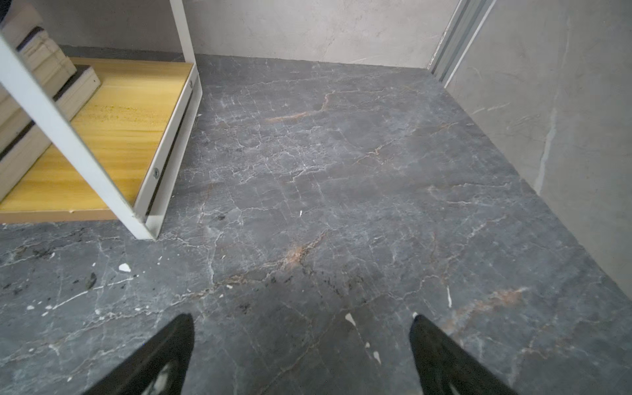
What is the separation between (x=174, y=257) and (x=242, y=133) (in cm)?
14.6

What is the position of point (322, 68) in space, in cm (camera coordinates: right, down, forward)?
(3.4, -20.4, 37.2)

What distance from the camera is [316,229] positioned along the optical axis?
0.628 ft

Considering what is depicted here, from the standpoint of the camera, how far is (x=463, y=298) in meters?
0.167

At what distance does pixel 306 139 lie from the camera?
0.858ft

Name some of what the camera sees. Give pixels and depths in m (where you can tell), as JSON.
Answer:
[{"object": "books", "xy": [34, 68]}, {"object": "shelf", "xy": [130, 119], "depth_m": 0.191}]

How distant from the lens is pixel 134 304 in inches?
5.75

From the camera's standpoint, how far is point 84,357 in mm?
128

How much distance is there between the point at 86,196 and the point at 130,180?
2.6 cm

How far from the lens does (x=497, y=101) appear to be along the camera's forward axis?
33.2 cm

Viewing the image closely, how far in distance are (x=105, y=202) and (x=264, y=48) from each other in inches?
13.97

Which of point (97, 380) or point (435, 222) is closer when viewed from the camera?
point (97, 380)

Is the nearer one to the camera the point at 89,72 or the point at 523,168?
the point at 89,72

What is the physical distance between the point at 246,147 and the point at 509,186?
0.292 m

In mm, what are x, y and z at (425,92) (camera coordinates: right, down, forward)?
(200, -160, 357)

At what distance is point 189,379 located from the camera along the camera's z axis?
0.126 meters

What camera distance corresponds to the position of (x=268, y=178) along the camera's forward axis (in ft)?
0.721

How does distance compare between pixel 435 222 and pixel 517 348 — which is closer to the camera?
pixel 517 348
